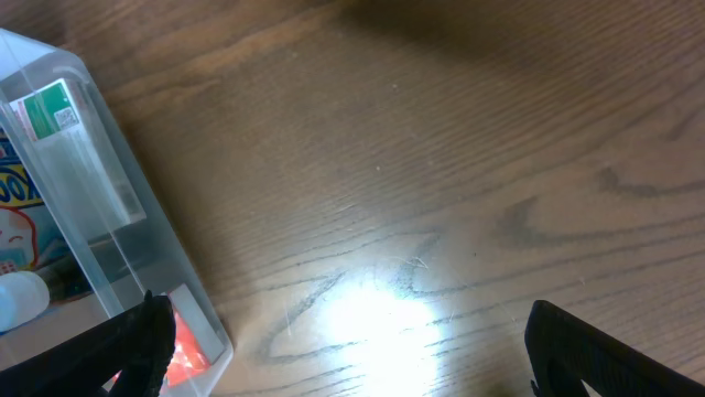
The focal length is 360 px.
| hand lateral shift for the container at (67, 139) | Left by 0.215 meters. |
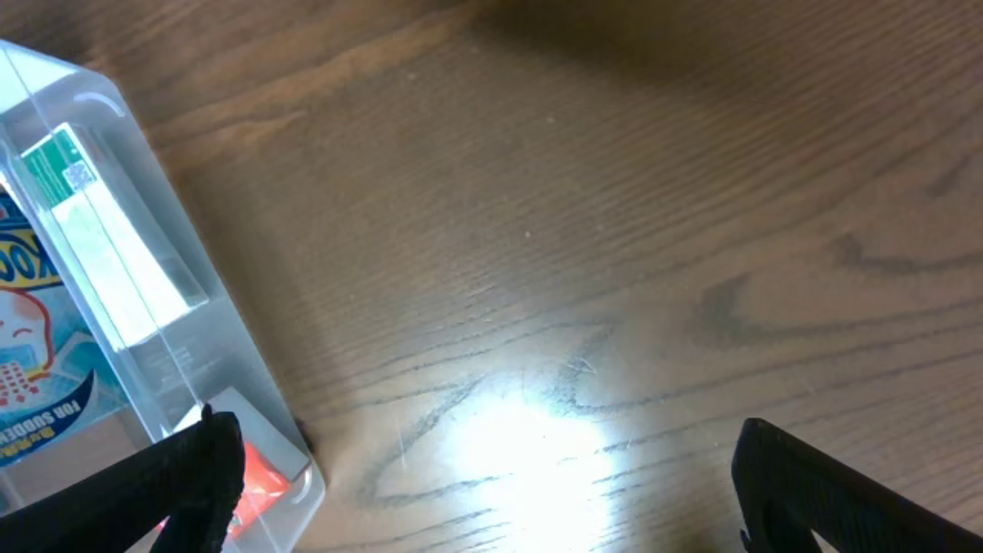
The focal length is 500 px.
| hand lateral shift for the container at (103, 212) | Left by 0.211 meters. |
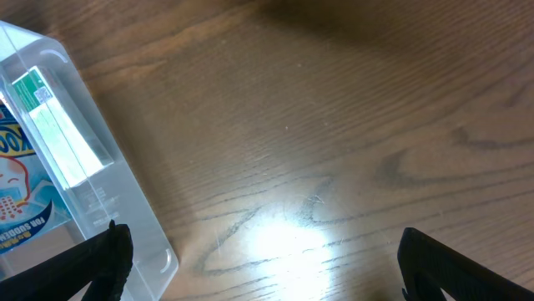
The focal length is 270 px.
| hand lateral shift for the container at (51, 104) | Left by 0.216 meters. |
